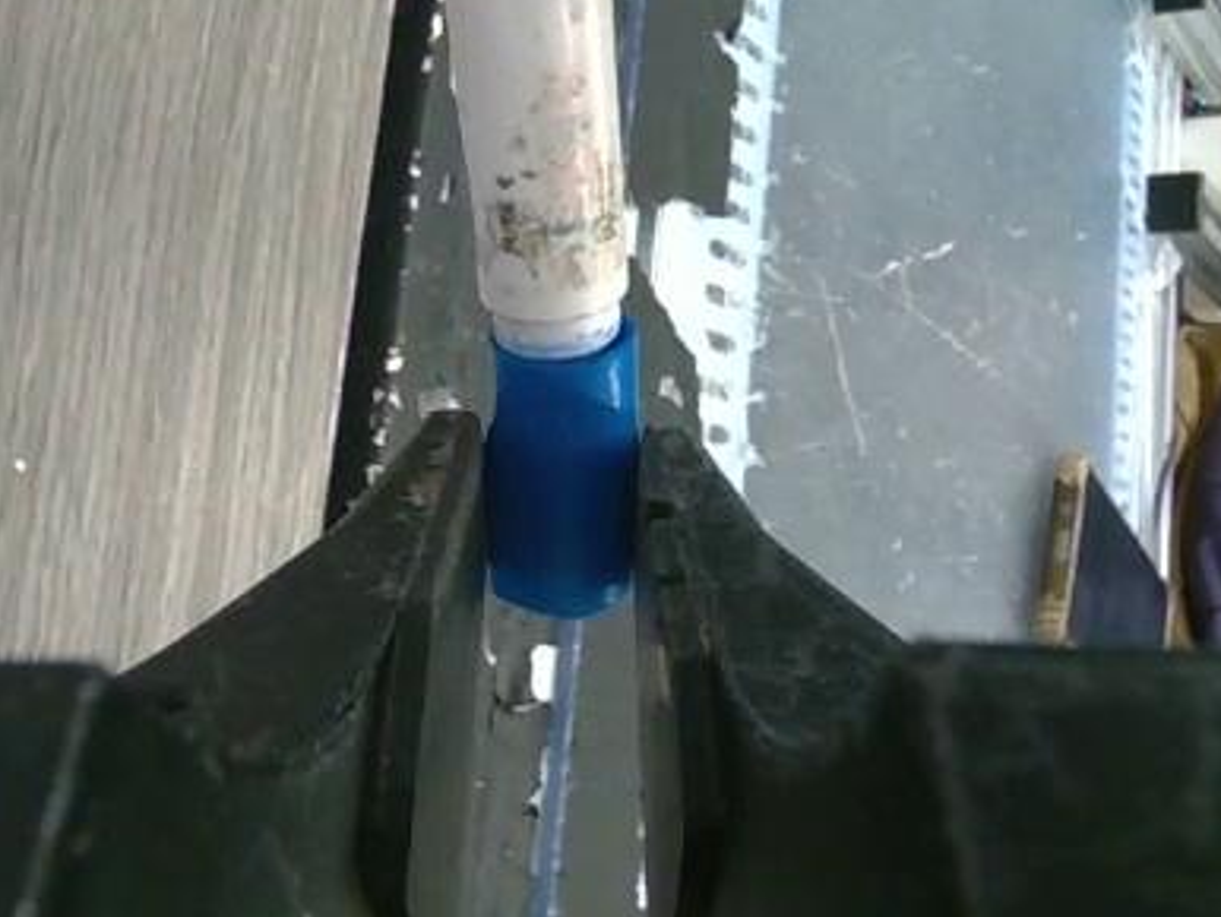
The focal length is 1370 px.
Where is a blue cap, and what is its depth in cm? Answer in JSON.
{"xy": [567, 400], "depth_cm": 13.1}
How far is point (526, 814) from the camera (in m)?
0.267
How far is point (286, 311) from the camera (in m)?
0.223
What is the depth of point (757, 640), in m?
0.081
